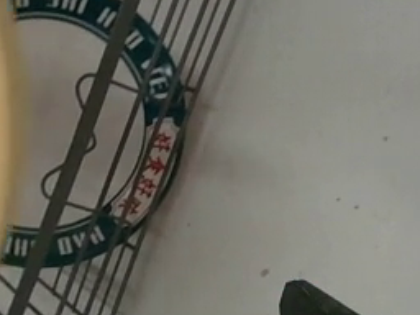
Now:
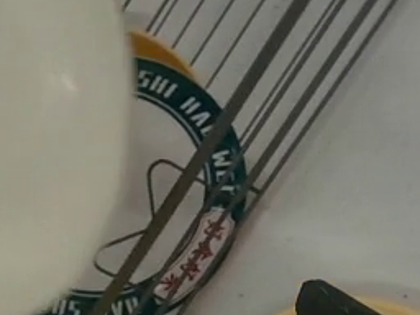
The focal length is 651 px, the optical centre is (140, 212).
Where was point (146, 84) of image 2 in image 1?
[57, 3]
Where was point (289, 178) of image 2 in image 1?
[228, 80]
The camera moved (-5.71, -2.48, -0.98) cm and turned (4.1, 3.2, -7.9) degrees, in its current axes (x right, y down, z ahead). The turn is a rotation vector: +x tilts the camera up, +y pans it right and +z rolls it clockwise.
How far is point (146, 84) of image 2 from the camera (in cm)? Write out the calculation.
In image 1: (57, 3)
Lens distortion: small
With the camera's turn undone = (57, 3) rotated by (-4.1, -3.2, 7.9) degrees = (48, 40)
Shift in x = 48 − 146 = -98 px
Pixels from centre = 48 − 140 = -92 px
Depth = (focal length × move right − pixels from centre × move ahead) ÷ shift = (651 × (-5.71) − (-92) × (-0.98)) ÷ (-98) = (-3717.21 − 90.16) ÷ (-98) = -3807.37 ÷ (-98) = 38.9 cm
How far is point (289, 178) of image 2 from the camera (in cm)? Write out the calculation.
In image 1: (228, 80)
Lens distortion: small
With the camera's turn undone = (228, 80) rotated by (-4.1, -3.2, 7.9) degrees = (204, 139)
Shift in x = 204 − 289 = -85 px
Pixels from centre = 204 − 140 = 64 px
Depth = (focal length × move right − pixels from centre × move ahead) ÷ shift = (651 × (-5.71) − 64 × (-0.98)) ÷ (-85) = (-3717.21 − (-62.72)) ÷ (-85) = -3654.49 ÷ (-85) = 43.0 cm
